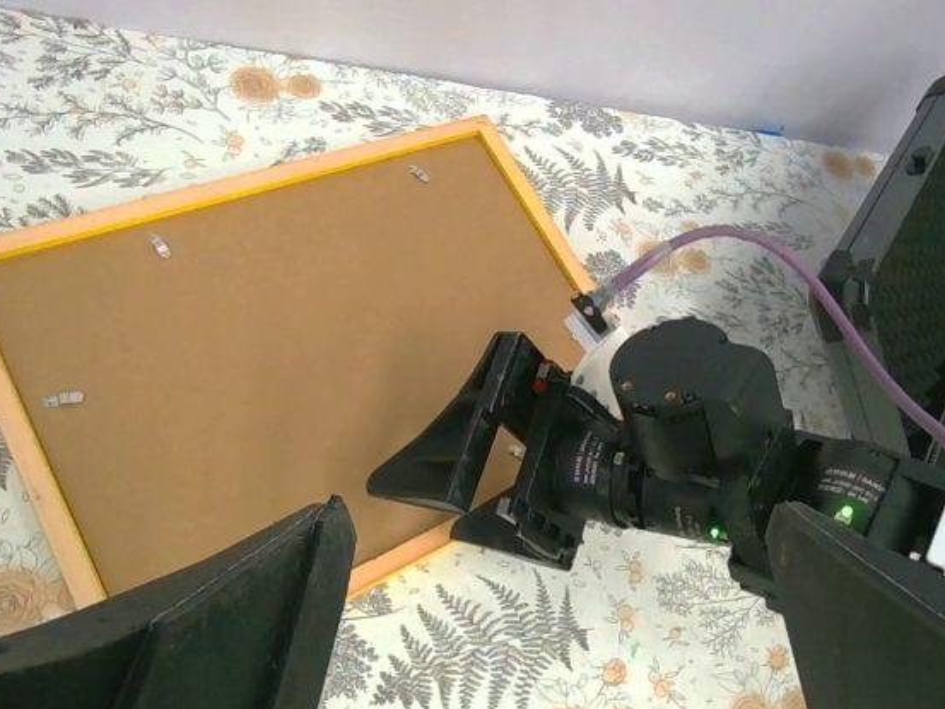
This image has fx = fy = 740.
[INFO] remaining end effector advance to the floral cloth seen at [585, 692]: 11 centimeters
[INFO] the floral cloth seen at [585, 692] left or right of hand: right
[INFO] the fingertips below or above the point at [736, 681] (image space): above
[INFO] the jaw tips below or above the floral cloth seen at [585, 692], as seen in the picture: above
